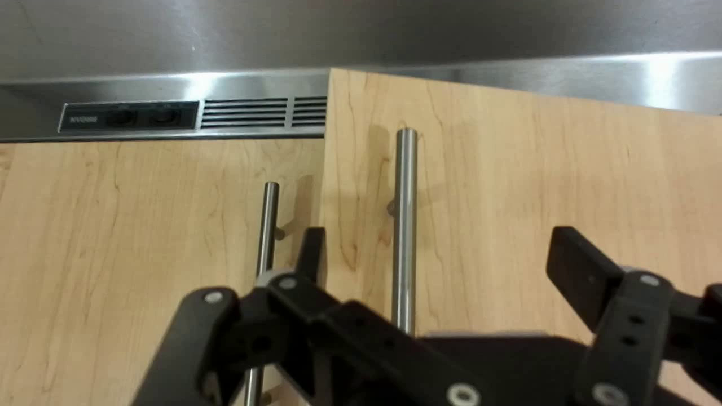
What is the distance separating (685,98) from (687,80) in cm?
1.5

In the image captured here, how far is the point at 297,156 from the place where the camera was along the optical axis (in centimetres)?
37.8

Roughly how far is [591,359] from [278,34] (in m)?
0.367

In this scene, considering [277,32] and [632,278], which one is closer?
[632,278]

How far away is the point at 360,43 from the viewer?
0.375 m

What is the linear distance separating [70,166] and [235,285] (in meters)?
0.212

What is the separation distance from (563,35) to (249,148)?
0.962 feet

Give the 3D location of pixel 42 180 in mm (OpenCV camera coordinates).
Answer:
(-311, -23, 400)

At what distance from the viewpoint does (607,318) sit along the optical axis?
9.4 cm

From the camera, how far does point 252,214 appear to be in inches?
14.39

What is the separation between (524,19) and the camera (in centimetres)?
34.4

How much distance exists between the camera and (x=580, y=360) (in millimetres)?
89

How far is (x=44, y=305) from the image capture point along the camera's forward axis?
363 mm

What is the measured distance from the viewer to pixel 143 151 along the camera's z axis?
0.397m

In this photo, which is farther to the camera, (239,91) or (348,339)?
(239,91)

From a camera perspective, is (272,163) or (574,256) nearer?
(574,256)

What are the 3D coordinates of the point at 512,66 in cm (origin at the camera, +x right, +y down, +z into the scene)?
(13.5, -12.5, 37.7)

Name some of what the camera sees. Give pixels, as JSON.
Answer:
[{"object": "handle", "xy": [405, 225]}, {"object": "door", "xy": [507, 186]}]
